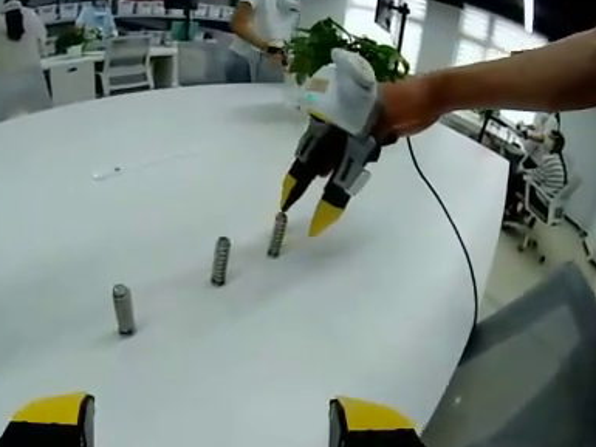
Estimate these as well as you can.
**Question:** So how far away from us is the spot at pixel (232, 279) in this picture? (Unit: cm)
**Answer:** 34.9

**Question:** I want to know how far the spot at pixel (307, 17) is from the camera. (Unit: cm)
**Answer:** 561.3

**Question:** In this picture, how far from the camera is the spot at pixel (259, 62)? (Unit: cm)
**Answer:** 151.0

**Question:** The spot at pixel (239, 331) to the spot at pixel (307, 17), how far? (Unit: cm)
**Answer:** 677.6

